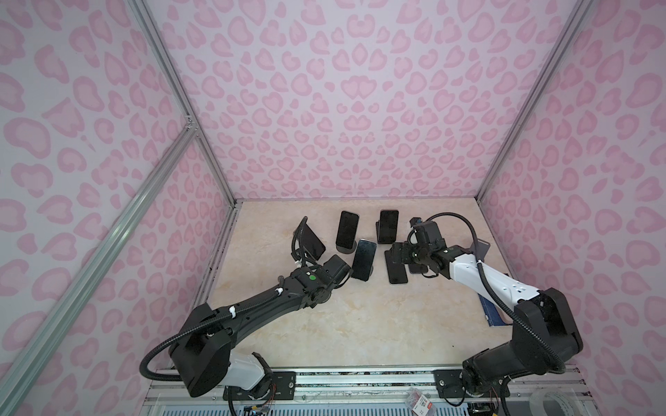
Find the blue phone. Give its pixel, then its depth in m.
(394, 257), 0.819 m
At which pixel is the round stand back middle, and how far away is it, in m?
(343, 249), 1.044 m
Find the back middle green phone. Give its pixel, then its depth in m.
(348, 222), 0.968 m
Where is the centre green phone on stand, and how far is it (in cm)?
(365, 253), 94.0 cm
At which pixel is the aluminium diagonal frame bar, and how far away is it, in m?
(189, 135), 0.883 m
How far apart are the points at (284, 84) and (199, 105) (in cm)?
31.4
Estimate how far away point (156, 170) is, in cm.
76.0
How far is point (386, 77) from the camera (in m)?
0.864
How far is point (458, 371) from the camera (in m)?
0.771
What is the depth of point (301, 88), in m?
0.886
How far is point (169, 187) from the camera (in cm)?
83.6
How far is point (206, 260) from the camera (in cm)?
106.4
